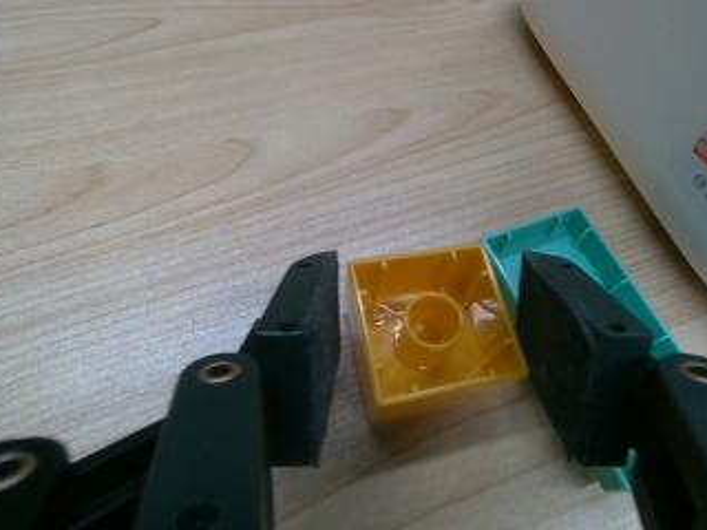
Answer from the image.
Query: Hey, which is nearer the camera, the upturned yellow building brick at x=434, y=332 or pixel x=425, y=34?
Result: The upturned yellow building brick at x=434, y=332
Query: Compute the depth of the white plastic bin at x=688, y=142 in camera coordinates. (in centimeters)
Result: 11.2 cm
Query: I want to know how far pixel x=491, y=330 is from the camera. (in centimeters)
Result: 8.8 cm
